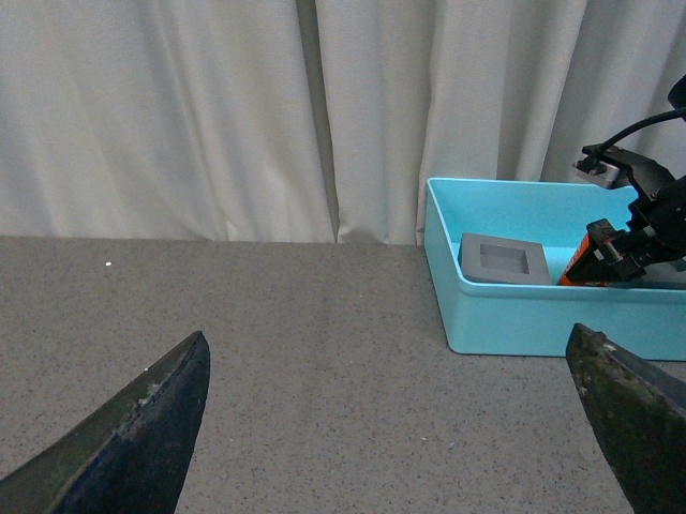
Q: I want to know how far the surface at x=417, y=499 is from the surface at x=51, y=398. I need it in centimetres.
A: 34.8
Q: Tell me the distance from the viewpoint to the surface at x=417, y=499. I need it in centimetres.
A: 33.4
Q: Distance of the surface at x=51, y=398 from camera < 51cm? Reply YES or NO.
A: YES
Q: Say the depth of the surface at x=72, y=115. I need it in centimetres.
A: 54.1
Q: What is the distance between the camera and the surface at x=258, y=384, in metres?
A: 0.424
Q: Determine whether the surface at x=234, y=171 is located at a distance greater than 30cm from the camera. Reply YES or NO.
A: YES
